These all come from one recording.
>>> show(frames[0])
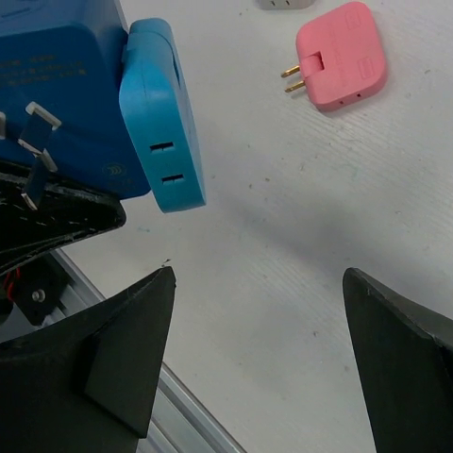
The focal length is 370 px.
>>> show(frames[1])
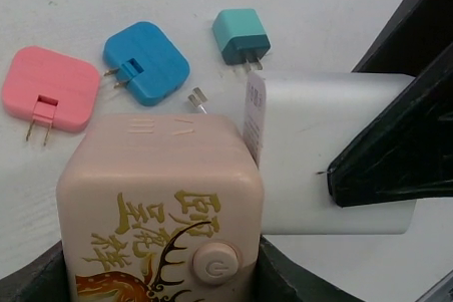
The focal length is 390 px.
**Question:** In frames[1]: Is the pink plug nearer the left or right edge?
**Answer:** left

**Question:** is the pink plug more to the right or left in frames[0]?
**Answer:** right

